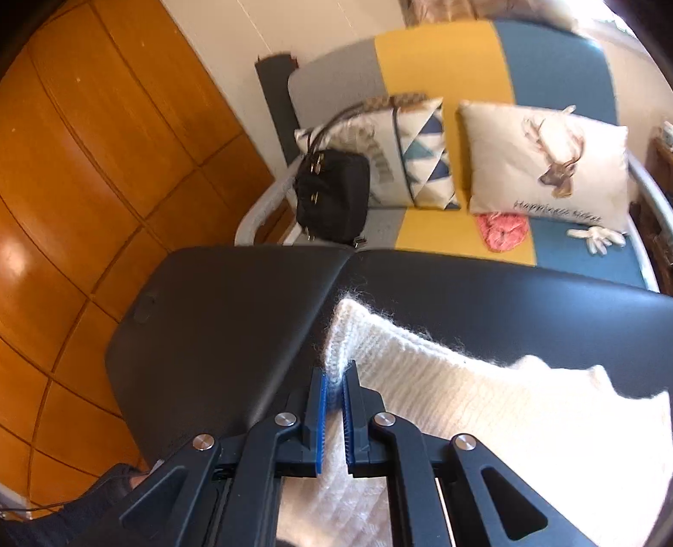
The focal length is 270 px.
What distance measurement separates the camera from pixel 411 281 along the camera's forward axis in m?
0.328

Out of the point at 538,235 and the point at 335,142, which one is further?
the point at 335,142

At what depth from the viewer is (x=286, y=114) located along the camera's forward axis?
37.55 inches

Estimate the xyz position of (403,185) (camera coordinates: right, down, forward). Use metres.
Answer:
(0.188, -0.253, 0.715)

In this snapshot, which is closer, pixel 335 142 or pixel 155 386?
pixel 155 386

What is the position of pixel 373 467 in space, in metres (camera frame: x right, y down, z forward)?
(0.009, 0.047, 0.052)

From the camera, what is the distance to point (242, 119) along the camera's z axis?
1222mm

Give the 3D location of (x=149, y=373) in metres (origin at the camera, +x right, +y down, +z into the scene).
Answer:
(-0.389, 0.196, 0.423)

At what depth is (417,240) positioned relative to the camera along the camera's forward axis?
66.5cm

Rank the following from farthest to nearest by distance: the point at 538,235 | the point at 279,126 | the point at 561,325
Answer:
the point at 279,126 > the point at 538,235 > the point at 561,325

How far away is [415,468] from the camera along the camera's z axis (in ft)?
0.147

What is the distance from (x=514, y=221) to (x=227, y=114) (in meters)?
1.372

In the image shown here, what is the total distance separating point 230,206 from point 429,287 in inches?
47.92

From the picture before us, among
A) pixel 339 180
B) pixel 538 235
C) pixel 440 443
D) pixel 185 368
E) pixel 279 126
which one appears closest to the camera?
pixel 440 443

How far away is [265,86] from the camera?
894mm

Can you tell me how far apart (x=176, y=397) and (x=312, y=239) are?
2.023 ft

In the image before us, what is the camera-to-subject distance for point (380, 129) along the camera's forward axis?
646mm

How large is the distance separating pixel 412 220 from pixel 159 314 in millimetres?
720

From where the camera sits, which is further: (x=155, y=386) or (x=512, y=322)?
(x=155, y=386)

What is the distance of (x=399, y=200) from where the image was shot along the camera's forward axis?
0.757 metres

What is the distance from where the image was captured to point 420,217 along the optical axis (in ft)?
2.351

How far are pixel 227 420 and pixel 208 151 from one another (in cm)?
123.4

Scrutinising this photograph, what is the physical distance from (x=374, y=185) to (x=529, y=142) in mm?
465
